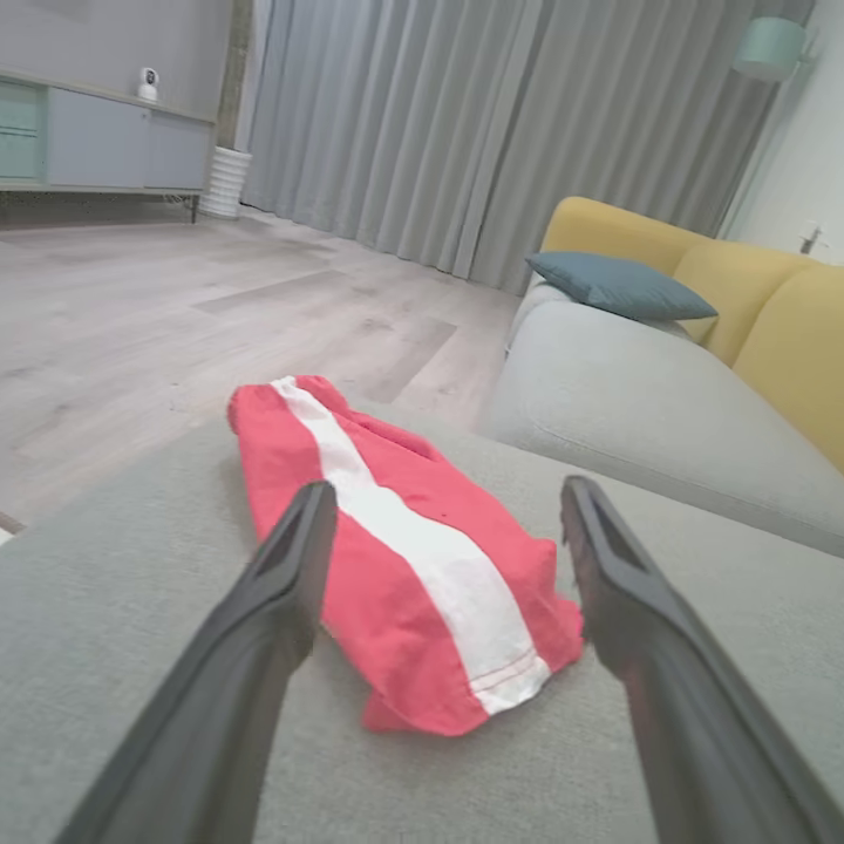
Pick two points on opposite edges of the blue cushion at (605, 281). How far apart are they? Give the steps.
True span: about 62.1 cm
Endpoints: (532, 257), (711, 316)
Apparent span = sqrt((711 - 532)^2 + (316 - 257)^2) = 188 px
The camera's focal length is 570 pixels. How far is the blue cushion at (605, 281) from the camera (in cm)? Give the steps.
Distance = focal length * true span / apparent span = 570 * 62.1 / 188 = 188.3 cm
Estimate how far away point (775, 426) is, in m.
1.00
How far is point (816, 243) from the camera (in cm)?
212.5
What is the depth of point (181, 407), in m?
1.19
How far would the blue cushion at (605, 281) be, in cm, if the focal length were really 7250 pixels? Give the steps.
Distance = focal length * true span / apparent span = 7250 * 62.1 / 188 = 2394.8 cm
